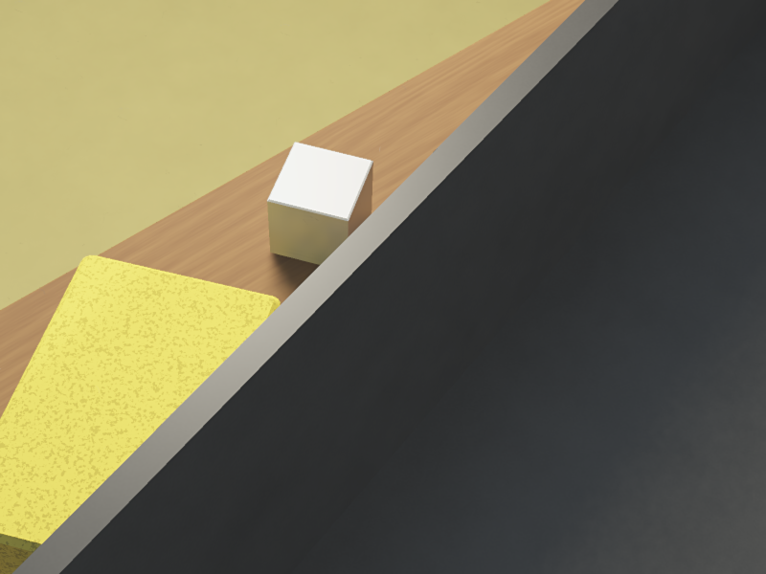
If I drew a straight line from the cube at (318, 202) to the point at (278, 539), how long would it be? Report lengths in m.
It comes to 0.128m.

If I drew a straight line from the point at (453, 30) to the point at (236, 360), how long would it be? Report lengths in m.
It comes to 1.178m.

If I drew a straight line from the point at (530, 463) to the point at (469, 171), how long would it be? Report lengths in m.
It comes to 0.115m.

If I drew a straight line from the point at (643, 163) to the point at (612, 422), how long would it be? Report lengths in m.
It comes to 0.117m.

